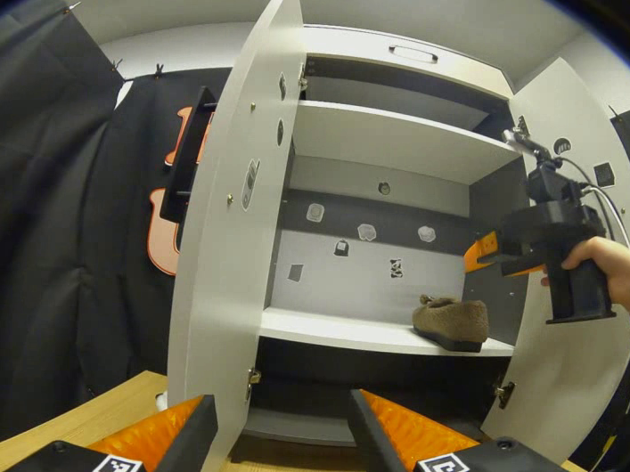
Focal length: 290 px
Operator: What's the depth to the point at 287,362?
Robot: 0.677 metres
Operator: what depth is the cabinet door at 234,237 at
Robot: 0.257 metres
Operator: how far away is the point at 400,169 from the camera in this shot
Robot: 0.806 metres
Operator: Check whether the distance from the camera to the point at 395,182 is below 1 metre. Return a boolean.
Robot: true
